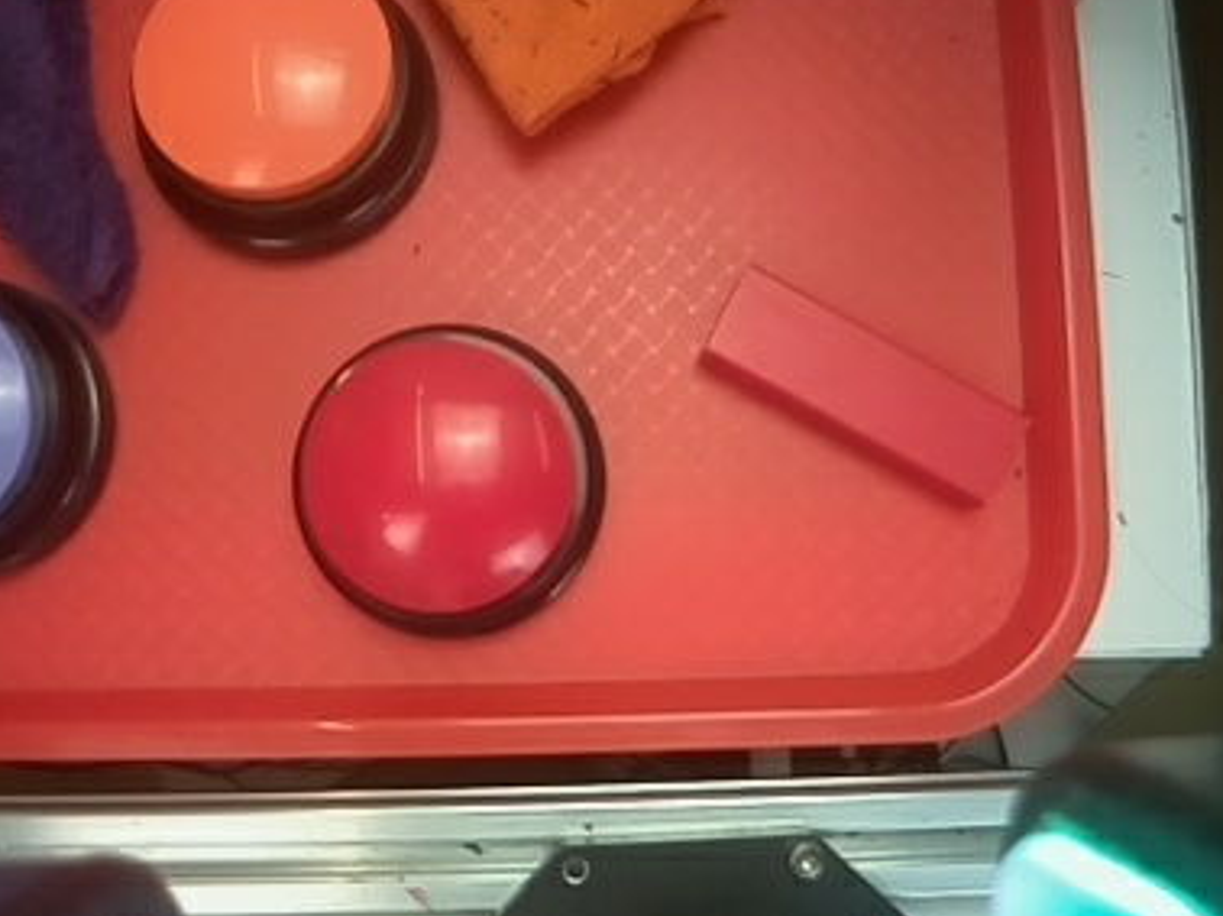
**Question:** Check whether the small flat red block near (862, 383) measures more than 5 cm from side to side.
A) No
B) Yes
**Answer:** A) No

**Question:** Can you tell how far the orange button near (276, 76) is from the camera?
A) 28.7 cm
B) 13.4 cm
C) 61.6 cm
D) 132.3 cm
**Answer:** A) 28.7 cm

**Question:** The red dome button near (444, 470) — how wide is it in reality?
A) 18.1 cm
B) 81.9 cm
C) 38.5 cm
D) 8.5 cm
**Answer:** D) 8.5 cm

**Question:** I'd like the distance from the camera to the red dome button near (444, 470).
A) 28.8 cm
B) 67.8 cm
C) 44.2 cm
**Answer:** A) 28.8 cm

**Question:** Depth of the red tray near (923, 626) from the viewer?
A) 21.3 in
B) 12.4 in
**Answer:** B) 12.4 in

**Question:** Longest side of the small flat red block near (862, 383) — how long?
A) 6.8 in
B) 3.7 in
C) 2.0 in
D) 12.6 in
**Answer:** B) 3.7 in

